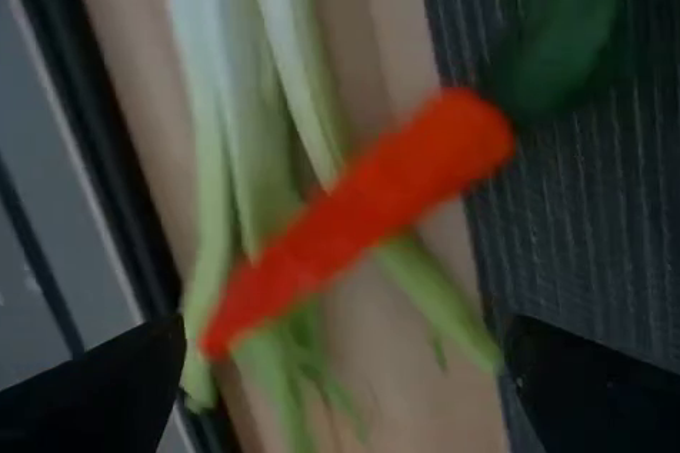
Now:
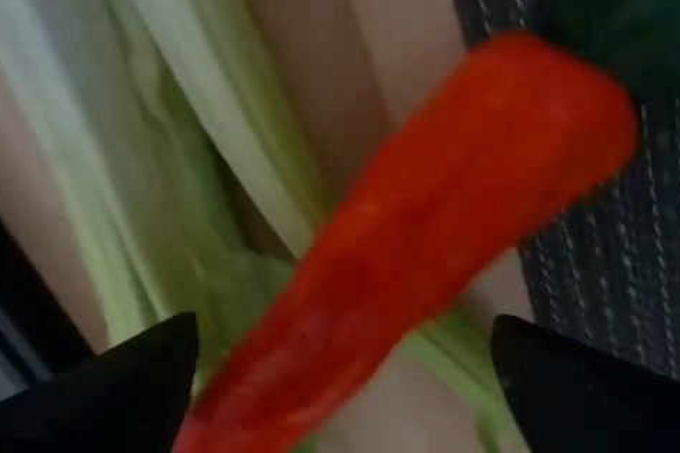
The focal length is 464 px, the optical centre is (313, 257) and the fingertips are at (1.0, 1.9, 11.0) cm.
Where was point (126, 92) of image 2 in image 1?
[256, 94]
